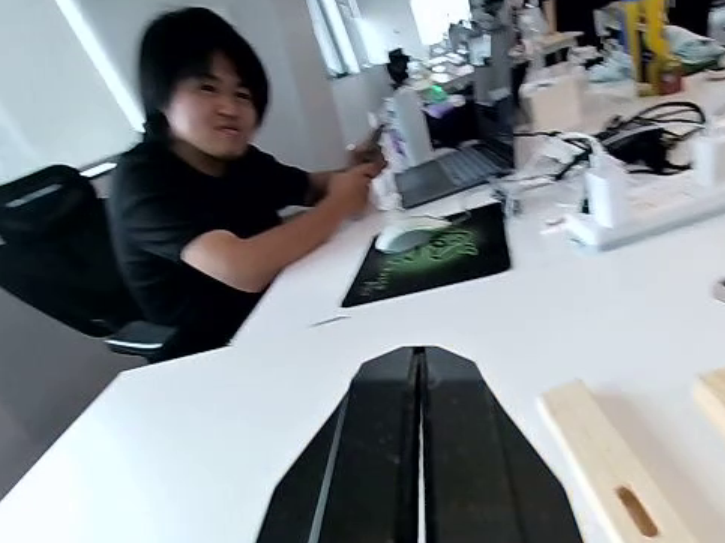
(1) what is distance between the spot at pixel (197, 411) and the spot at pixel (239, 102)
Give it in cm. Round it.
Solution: about 68 centimetres
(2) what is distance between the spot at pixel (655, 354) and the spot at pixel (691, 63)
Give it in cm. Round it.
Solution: about 112 centimetres
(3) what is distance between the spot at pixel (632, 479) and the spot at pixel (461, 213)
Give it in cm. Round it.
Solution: about 61 centimetres
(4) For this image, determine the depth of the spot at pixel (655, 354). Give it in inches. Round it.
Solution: about 13 inches
